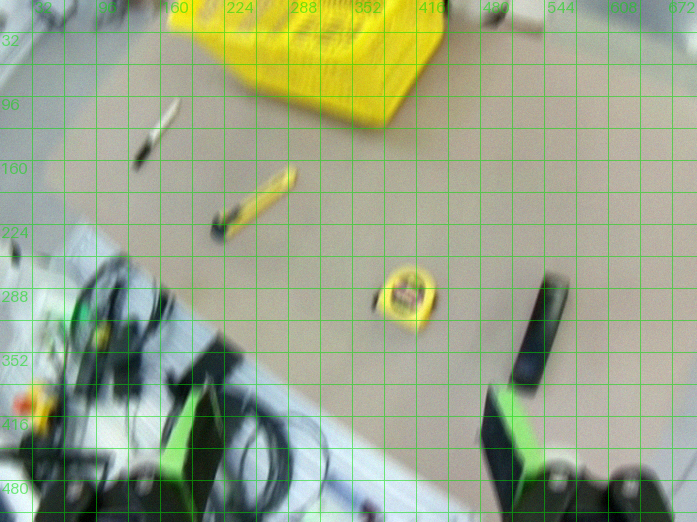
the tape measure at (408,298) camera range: 0.534 meters
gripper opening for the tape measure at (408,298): 0.061 meters
